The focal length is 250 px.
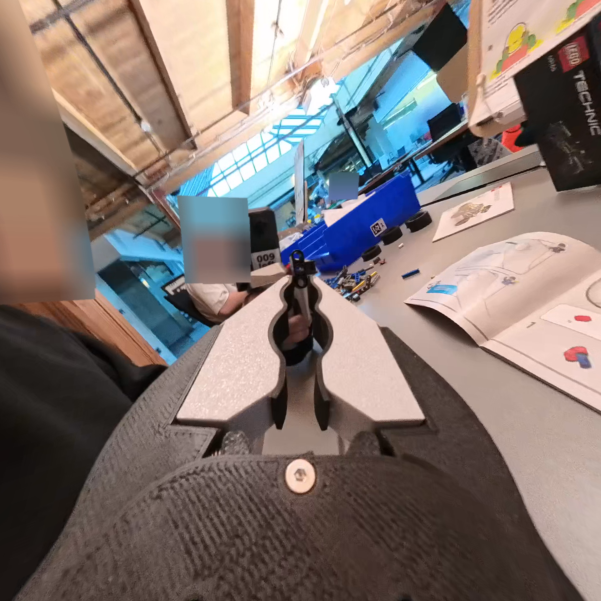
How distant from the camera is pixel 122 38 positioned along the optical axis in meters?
2.65

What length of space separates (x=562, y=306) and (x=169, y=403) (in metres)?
0.23

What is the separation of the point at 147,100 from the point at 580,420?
4988 mm

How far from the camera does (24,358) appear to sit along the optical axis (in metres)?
0.24

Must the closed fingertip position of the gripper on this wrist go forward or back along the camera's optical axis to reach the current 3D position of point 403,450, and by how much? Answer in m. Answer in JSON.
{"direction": "back", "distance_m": 0.095}

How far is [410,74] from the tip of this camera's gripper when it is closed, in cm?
678.6

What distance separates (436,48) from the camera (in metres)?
1.55

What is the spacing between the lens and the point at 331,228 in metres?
0.57

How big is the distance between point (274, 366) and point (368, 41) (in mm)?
7044

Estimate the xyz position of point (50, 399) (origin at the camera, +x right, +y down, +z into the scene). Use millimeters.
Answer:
(-223, 88, 225)

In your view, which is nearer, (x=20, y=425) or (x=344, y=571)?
(x=344, y=571)

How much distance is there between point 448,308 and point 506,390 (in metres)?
0.08

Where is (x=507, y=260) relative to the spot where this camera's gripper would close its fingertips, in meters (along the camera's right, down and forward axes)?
(0.168, -0.018, 0.052)

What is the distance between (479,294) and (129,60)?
4383mm

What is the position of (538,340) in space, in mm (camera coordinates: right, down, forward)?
(145, 24, 154)

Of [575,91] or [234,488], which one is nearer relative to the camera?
[234,488]

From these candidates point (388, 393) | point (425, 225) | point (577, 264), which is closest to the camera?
point (388, 393)

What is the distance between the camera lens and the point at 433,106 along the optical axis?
483.1cm

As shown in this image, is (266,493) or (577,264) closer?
(266,493)

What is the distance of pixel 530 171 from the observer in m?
0.42

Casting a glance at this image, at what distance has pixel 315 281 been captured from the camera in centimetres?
12.5

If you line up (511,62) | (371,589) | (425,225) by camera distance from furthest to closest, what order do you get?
(425,225) > (511,62) > (371,589)

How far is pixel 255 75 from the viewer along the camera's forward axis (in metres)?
4.17

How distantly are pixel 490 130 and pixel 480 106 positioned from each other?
41mm

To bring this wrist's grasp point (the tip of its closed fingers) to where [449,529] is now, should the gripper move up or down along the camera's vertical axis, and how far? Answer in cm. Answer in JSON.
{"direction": "down", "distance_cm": 5.3}

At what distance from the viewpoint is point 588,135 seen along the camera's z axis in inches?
9.46

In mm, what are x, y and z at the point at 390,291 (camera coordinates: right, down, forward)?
(124, -12, 347)
